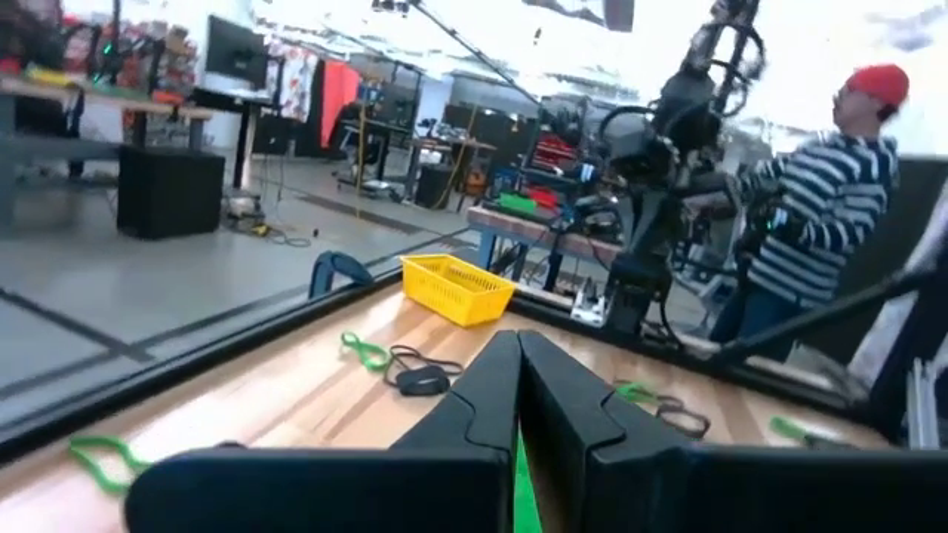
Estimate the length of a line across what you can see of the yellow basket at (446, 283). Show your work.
Physical span ≈ 16.1 cm
Edges: (404, 268), (503, 311)
Span in pixels = √((503 − 404)² + (311 − 268)²) = 108 px
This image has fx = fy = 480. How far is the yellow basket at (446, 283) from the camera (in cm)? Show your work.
Distance from the camera = focal length × physical span / span in pixels = 480 × 16.1 / 108 = 71.6 cm
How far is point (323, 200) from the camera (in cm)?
550.2
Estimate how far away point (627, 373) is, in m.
0.652
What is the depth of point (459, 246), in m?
5.045
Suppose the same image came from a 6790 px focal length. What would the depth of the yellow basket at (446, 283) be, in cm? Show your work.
Distance from the camera = focal length × physical span / span in pixels = 6790 × 16.1 / 108 = 1012.2 cm
